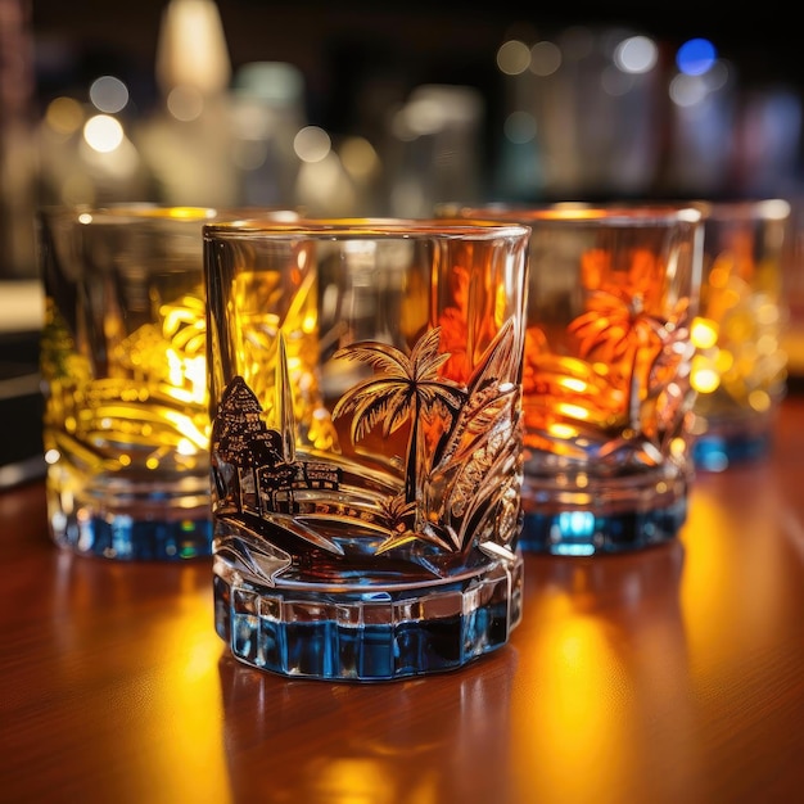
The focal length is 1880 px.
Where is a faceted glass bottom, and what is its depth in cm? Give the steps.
Location: (367, 626)
Opposite edges: (218, 631), (519, 618)
Span in the image = √((519 − 218)² + (631 − 618)²) = 301 px
True span ≈ 7.4 cm
Distance from the camera = focal length × true span / span in the image = 1880 × 7.4 / 301 = 46.2 cm
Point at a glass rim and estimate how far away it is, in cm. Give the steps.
Location: (365, 227)
Opposite edges: (203, 230), (529, 227)
Span in the image = √((529 − 203)² + (230 − 227)²) = 326 px
True span ≈ 7.9 cm
Distance from the camera = focal length × true span / span in the image = 1880 × 7.9 / 326 = 45.6 cm
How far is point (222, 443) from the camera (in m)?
0.469
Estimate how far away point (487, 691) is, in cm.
45.4
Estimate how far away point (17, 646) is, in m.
0.486
